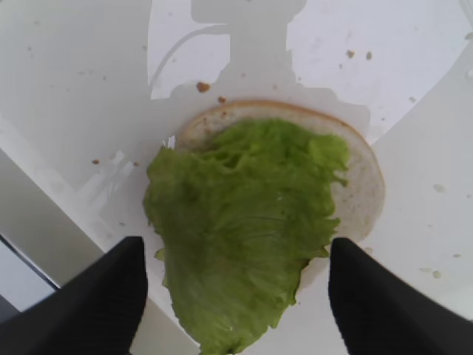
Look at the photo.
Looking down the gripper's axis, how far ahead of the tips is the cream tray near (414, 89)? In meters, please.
around 0.038 m
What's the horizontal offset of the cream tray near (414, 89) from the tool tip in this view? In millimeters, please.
right by 66 mm
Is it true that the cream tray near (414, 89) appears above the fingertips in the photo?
yes
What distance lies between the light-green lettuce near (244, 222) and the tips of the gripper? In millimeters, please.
around 16 mm
